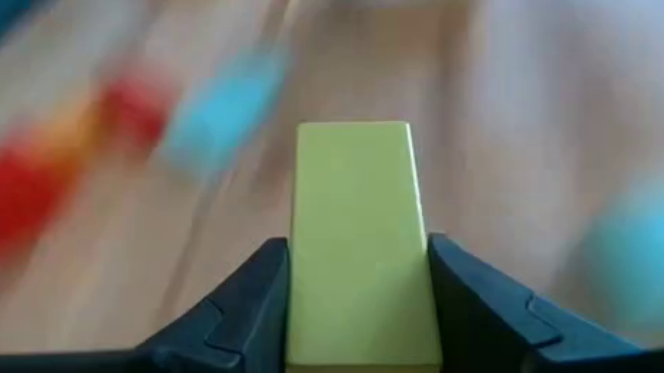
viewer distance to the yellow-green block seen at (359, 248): 0.10 meters
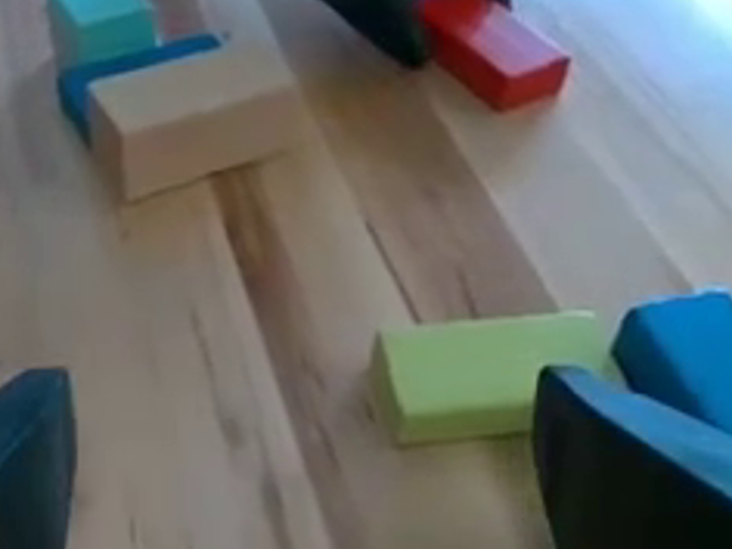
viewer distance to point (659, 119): 0.38 meters
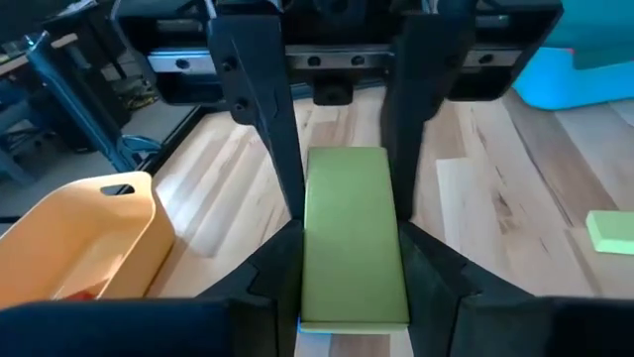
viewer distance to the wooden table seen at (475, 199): 0.30 meters
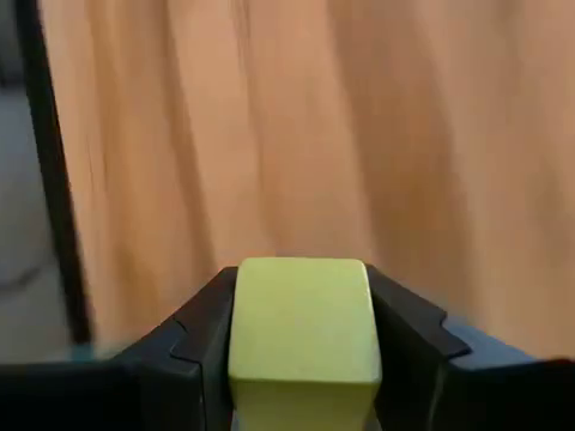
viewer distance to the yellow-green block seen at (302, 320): 0.08 meters
